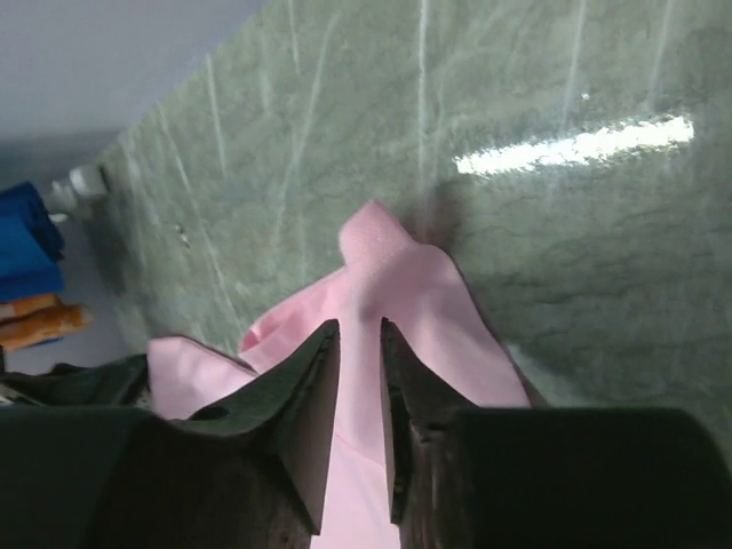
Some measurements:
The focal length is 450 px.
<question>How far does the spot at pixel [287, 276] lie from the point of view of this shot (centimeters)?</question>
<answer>23.1 cm</answer>
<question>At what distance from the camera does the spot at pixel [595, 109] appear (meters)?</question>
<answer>0.097 m</answer>
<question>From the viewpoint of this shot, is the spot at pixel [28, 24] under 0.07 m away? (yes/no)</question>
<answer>no</answer>
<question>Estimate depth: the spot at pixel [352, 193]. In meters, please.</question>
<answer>0.170 m</answer>
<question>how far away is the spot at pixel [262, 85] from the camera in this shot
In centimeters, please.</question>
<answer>19.2 cm</answer>
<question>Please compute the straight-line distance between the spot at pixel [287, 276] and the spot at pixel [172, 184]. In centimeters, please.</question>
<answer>15.1 cm</answer>
